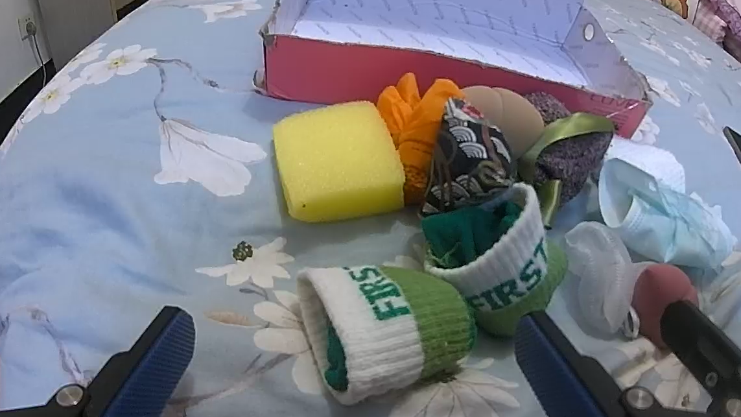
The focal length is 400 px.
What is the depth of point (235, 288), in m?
0.162
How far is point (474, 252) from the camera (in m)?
0.145
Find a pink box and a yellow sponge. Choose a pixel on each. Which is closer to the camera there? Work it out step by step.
Pink box: at (377, 2), depth ≈ 35.3 cm
Yellow sponge: at (338, 161), depth ≈ 18.5 cm
Compare the depths: 18.5 < 35.3
Closer: yellow sponge
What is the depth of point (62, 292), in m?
0.143
